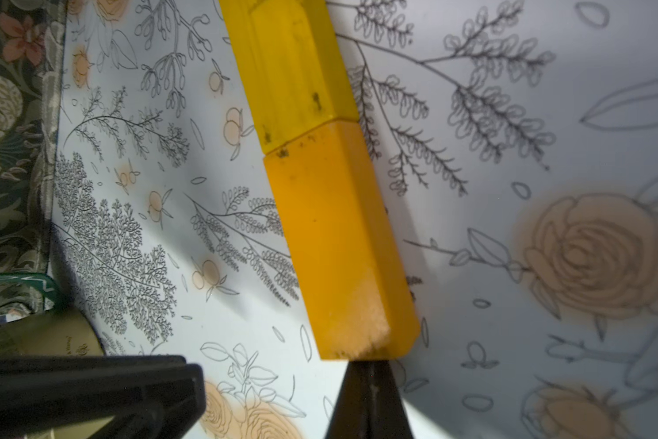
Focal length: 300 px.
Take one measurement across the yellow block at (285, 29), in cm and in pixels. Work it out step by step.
Physical span ≈ 3.1 cm
Endpoints: (232, 45), (329, 17)
Apparent span = √((329 - 232)² + (45 - 17)²) = 101 px
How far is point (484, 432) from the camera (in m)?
0.09
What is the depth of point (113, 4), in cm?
14.8
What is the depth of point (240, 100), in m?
0.12
